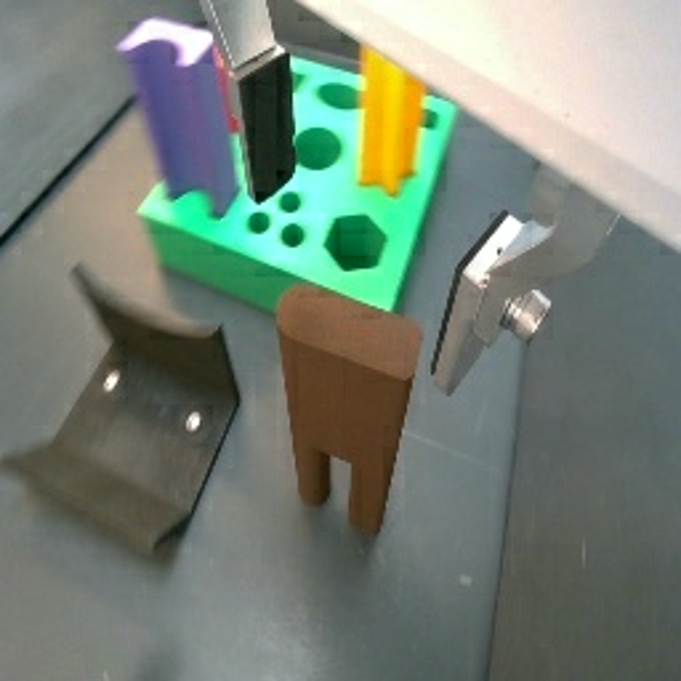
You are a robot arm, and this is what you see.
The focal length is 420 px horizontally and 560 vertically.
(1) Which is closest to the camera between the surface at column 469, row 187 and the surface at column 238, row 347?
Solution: surface at column 238, row 347
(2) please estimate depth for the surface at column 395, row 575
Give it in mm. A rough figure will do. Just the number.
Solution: 276
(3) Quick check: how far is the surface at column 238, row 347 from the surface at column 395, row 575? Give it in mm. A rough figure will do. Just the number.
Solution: 186
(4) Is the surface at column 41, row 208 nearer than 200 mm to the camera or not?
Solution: no
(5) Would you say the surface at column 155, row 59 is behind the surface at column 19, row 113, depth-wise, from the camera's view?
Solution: no
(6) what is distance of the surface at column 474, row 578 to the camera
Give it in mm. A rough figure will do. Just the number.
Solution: 274
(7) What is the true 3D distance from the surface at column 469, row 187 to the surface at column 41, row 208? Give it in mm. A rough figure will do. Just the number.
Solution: 459
